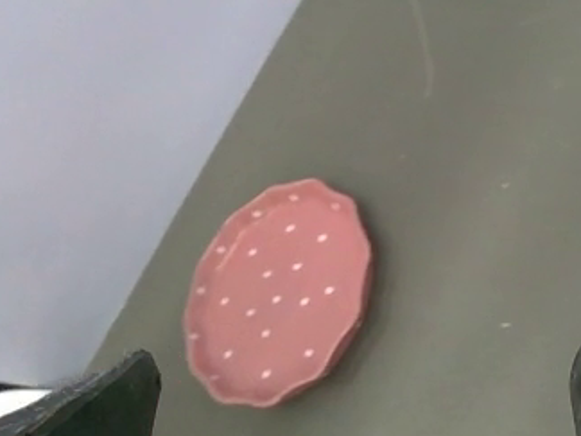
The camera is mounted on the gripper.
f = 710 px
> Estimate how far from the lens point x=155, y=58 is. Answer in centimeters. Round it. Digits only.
75
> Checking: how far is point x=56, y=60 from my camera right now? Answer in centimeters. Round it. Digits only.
70
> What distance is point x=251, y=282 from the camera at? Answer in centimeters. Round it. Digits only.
62
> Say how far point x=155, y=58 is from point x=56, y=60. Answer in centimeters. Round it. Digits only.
10
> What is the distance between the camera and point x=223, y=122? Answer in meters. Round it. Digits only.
0.82
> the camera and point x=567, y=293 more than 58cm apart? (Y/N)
N
